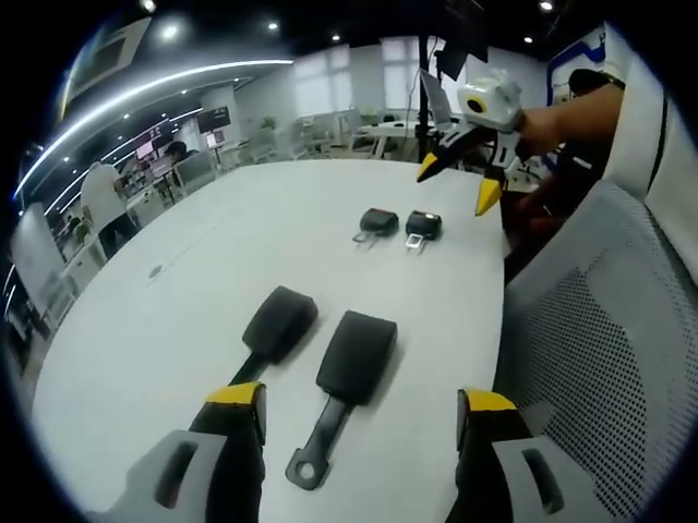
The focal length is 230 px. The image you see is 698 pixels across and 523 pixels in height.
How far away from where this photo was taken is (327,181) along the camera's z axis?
57.5 centimetres

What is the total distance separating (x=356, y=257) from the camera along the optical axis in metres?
0.325

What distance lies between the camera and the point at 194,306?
273 mm

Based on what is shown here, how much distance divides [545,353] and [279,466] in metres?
0.252

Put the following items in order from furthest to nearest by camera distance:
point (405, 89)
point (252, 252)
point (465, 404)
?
point (405, 89) → point (252, 252) → point (465, 404)

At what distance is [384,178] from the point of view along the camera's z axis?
0.566m

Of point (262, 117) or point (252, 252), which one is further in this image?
point (262, 117)

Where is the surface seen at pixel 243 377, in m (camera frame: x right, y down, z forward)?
(-0.114, 0.103, 0.197)

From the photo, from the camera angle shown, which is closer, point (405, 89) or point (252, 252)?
point (252, 252)

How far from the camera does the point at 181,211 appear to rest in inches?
23.02

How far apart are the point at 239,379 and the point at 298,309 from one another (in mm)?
98

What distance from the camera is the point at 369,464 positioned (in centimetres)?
13.5

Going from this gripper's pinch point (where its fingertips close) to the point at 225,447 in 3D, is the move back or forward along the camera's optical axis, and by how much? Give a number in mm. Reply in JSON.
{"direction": "back", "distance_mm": 65}

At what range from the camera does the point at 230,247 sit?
0.378 metres

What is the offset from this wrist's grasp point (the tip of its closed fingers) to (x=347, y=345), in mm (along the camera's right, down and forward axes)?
(-12, 2, 77)

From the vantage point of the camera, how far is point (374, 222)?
355 millimetres

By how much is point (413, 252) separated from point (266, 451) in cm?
30.4

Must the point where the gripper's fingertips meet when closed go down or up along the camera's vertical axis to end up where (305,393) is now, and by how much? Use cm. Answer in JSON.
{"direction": "down", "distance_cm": 4.8}

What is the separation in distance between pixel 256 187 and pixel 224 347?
54.1 cm

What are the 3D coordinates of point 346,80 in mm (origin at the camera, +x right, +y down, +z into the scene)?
(-197, -3685, 3182)

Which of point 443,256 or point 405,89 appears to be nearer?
point 443,256

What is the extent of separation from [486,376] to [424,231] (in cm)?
23.6

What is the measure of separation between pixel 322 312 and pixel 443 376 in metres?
0.146

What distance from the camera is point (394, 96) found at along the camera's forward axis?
321.9 cm

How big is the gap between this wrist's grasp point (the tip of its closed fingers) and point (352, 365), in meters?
0.067

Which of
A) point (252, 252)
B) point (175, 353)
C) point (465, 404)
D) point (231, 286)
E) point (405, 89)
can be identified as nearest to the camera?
point (465, 404)

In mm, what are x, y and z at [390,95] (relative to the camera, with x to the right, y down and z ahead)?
(621, -3281, 3219)
